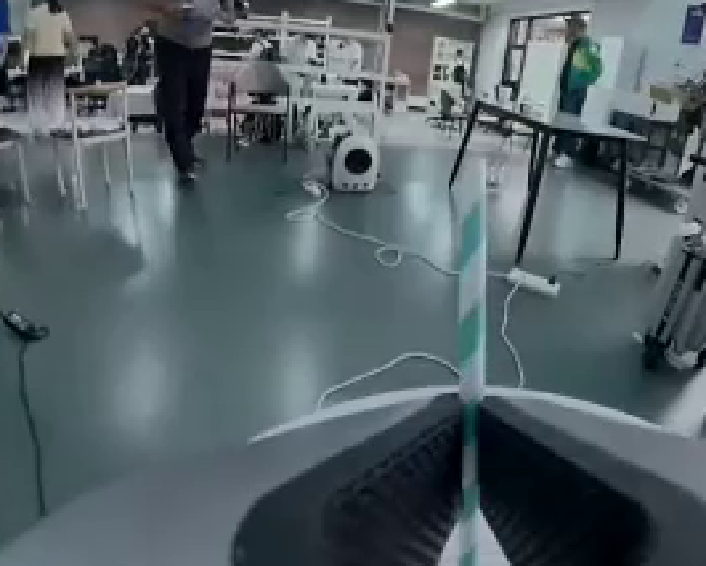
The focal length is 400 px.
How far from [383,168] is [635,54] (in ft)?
12.244

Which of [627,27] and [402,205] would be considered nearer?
[402,205]

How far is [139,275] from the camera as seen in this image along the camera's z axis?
1.857 metres

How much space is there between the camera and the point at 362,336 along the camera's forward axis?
1.566 meters

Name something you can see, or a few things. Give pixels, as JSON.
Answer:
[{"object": "green-and-white striped straw", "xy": [471, 285]}]

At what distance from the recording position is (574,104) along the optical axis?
12.401ft

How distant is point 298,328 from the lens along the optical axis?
1.604 m

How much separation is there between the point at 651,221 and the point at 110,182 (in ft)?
14.140

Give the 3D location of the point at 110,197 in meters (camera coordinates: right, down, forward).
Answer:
(-1.658, -0.500, 2.626)

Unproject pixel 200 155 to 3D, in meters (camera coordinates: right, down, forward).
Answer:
(-1.425, -1.098, 3.582)

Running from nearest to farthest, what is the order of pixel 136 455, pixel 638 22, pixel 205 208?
pixel 136 455, pixel 205 208, pixel 638 22

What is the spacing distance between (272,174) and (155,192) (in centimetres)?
89.3

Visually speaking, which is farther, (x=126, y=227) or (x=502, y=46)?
(x=502, y=46)

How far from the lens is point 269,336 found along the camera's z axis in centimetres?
156.0

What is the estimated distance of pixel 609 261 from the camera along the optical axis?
2111 mm

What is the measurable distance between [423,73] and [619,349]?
227.19 inches

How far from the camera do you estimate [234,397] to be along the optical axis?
1304 millimetres

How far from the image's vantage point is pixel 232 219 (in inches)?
95.31
